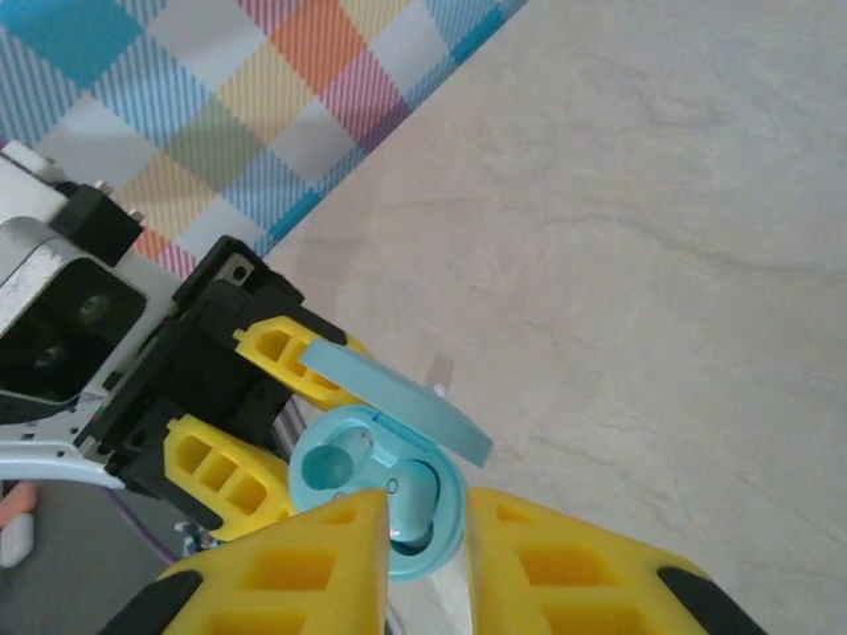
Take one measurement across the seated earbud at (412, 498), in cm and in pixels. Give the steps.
Real span ≈ 2.4 cm
Edges: (412, 461), (412, 552)
Apparent span = 552 - 461 = 91 px
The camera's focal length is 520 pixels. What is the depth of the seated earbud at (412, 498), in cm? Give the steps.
Distance from the camera = focal length * real span / apparent span = 520 * 2.4 / 91 = 13.7 cm
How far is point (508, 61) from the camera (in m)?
0.606
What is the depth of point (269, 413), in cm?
22.8
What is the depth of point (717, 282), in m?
0.383
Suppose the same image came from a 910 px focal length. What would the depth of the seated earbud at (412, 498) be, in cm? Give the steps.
Distance from the camera = focal length * real span / apparent span = 910 * 2.4 / 91 = 24.0 cm
